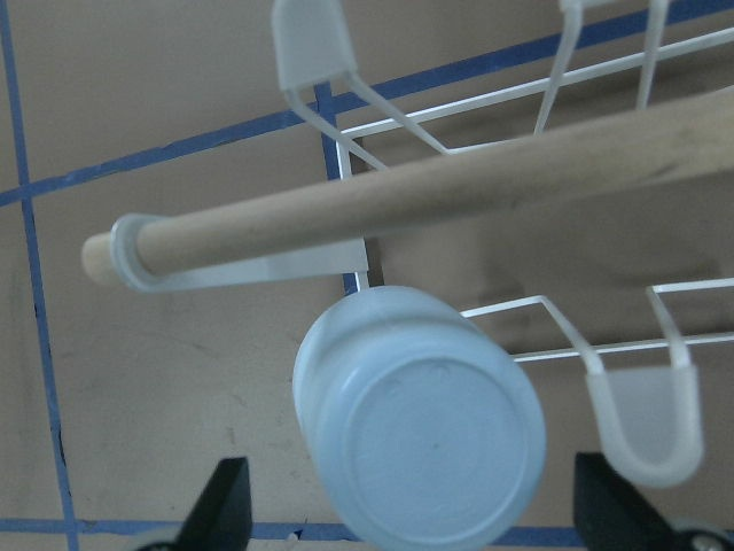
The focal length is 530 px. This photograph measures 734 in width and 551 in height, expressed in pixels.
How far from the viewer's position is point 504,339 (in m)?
0.271

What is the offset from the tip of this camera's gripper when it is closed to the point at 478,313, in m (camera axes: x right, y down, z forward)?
(0.044, -0.038, 0.113)

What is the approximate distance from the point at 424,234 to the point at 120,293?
0.209 meters

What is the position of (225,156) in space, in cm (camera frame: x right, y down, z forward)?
(-8.7, -7.2, 32.3)

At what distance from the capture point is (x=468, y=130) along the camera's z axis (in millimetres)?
275

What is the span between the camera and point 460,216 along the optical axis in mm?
104

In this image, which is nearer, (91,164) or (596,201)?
(596,201)

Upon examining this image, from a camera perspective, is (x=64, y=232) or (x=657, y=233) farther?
(x=64, y=232)

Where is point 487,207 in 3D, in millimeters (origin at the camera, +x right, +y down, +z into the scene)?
(23, -13, 101)

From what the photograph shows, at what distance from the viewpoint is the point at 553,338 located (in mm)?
263

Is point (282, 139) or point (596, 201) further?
point (282, 139)

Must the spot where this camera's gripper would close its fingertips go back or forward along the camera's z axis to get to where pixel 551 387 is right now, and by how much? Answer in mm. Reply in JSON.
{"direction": "forward", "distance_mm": 104}

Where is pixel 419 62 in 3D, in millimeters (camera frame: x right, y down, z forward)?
(26, -112, 282)

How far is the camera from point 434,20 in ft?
0.914

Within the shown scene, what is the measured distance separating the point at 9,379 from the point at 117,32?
26.0 cm

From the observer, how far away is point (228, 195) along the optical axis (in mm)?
324

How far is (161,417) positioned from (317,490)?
0.115 metres

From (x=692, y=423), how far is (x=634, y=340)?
0.508 ft

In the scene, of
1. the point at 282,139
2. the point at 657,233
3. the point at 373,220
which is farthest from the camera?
the point at 282,139

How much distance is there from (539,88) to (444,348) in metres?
0.186

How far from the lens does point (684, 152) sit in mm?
89

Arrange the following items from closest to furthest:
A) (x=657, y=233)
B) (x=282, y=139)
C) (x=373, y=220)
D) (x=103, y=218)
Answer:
(x=373, y=220) → (x=657, y=233) → (x=282, y=139) → (x=103, y=218)

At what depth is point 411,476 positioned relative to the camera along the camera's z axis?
0.126 m

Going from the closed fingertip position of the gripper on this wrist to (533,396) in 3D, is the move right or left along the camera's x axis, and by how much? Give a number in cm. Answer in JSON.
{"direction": "right", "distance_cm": 2.9}

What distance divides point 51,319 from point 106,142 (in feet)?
0.430

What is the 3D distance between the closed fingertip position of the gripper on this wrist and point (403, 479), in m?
0.036

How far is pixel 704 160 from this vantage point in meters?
0.089
